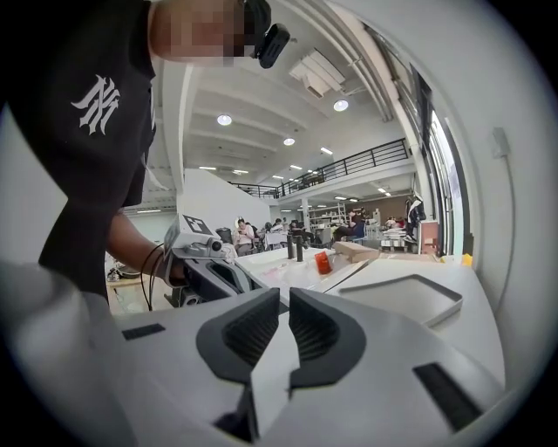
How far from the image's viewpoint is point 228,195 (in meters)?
4.981

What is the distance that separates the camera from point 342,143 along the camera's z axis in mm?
4595

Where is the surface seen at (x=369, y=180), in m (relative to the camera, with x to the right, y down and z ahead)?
(3.353, -1.624, 4.326)

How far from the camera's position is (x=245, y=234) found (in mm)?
3392

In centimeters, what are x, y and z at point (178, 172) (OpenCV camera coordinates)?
(-225.8, -111.1, 235.2)

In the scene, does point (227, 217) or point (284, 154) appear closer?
point (227, 217)

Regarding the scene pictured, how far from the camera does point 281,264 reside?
33.77 inches

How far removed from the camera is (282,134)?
5.175 m

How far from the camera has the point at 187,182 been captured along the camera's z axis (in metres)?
3.895

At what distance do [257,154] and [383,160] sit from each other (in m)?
5.662

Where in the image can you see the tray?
[406,300]

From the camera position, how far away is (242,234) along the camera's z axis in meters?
3.370

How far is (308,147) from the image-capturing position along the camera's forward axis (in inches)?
211.50

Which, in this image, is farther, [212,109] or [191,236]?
[212,109]

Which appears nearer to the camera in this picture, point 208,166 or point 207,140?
point 207,140

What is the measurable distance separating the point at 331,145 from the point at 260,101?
3.246 meters

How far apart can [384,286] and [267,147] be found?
6651 mm

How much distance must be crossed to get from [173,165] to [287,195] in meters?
5.684
